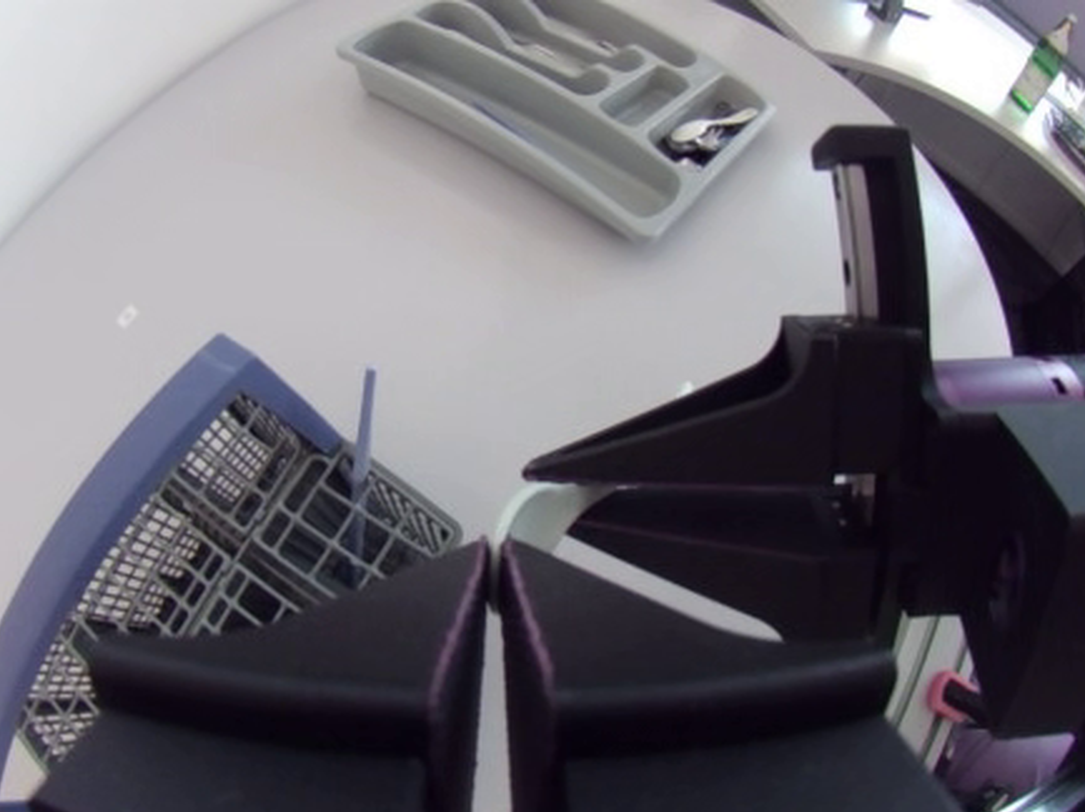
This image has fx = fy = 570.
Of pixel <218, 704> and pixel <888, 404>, pixel <888, 404> is lower.
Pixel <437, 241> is 0 in above the table.
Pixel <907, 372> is 10 in above the table.
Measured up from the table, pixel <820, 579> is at 9 in.
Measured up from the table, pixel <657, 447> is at 9 in.
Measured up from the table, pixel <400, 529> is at 5 in.
